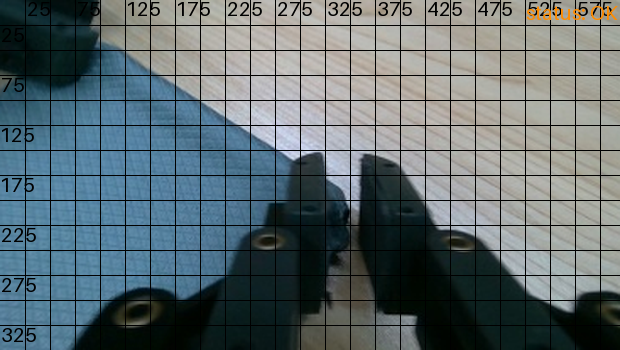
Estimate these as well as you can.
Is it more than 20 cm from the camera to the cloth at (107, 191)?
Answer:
No
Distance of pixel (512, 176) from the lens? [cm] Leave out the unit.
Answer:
12.3
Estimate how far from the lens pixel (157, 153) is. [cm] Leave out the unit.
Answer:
10.8
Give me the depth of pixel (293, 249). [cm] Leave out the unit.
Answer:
6.5
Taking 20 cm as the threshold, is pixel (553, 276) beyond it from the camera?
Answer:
No
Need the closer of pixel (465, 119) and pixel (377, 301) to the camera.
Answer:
pixel (377, 301)
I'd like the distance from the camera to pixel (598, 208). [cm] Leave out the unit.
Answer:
11.9
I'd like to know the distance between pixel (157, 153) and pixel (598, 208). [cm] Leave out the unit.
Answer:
14.1
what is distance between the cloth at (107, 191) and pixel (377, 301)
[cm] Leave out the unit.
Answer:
8.9
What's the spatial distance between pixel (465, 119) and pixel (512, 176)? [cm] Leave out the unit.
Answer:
2.6
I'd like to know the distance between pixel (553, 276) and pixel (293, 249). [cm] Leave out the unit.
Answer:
8.9
